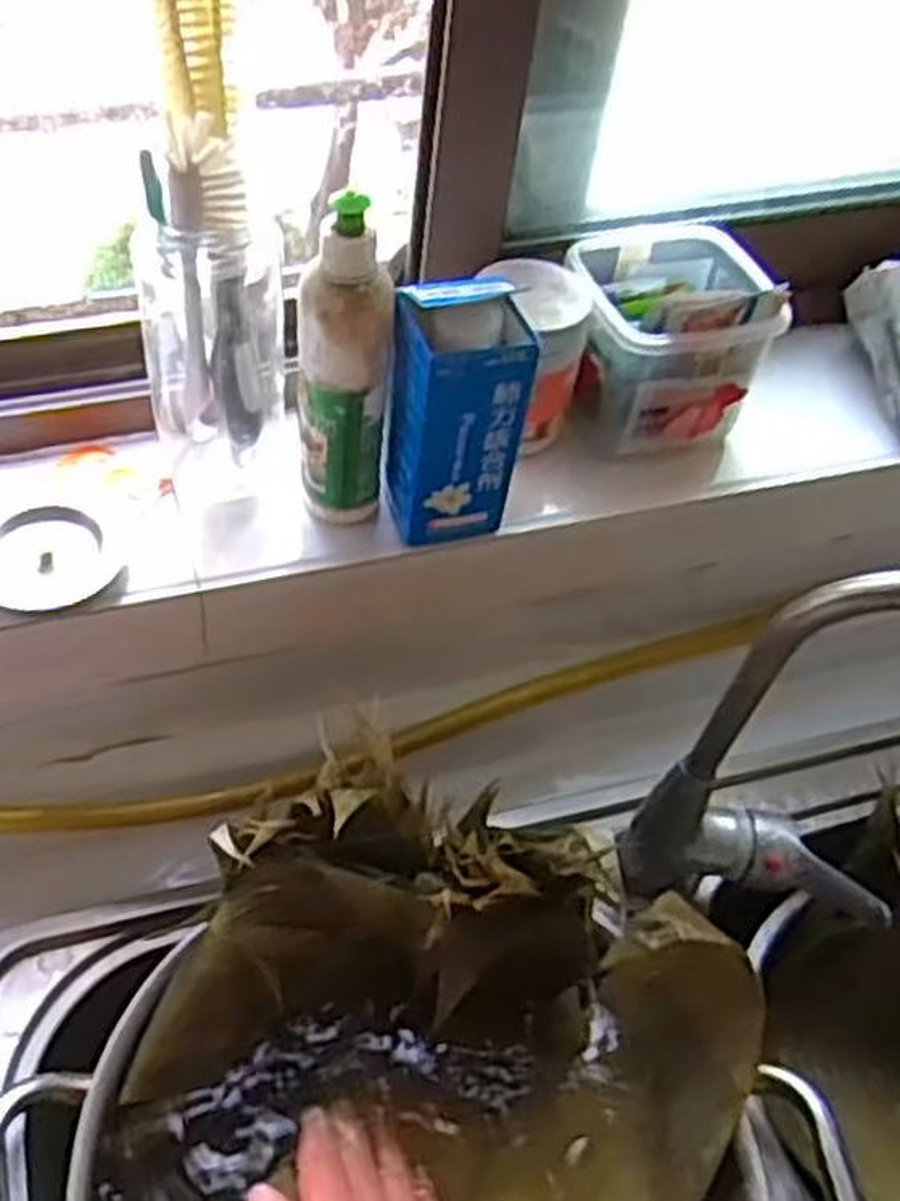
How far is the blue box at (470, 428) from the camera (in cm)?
57.2
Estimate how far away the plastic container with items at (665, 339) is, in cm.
64.8
